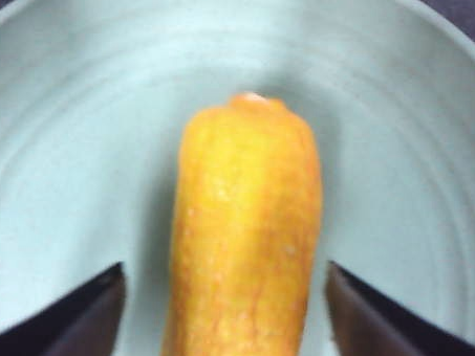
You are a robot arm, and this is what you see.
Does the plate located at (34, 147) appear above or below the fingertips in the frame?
Above
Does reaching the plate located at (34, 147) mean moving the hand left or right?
Left
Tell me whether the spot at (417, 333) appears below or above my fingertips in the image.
Below
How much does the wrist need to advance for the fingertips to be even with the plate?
~2.7 centimeters
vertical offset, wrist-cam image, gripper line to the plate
2.9 centimeters up
